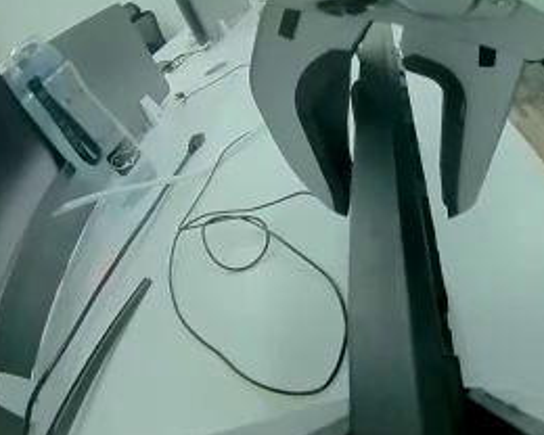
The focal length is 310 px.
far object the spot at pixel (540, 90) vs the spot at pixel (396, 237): spot at pixel (540, 90)
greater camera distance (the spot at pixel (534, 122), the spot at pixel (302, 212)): spot at pixel (534, 122)
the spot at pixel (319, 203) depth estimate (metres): 0.289
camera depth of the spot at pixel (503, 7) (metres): 0.066
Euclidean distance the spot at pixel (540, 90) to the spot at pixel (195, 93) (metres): 1.874
